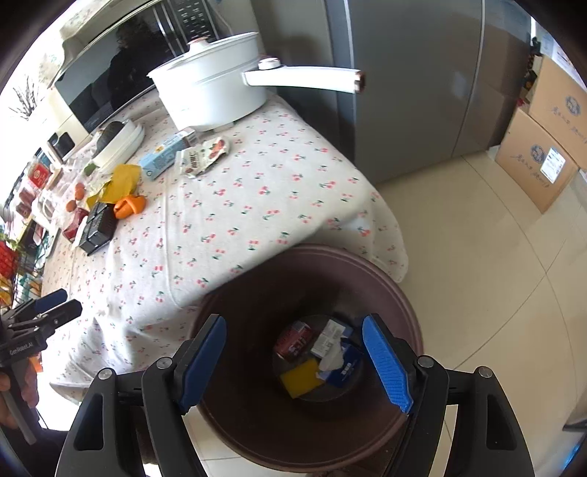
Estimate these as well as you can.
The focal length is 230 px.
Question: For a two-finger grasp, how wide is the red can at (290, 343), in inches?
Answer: 2.1in

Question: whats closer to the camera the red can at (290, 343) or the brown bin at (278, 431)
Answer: the brown bin

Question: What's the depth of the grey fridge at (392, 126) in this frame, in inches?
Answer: 16.1in

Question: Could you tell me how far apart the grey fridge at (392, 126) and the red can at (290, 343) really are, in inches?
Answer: 20.3in

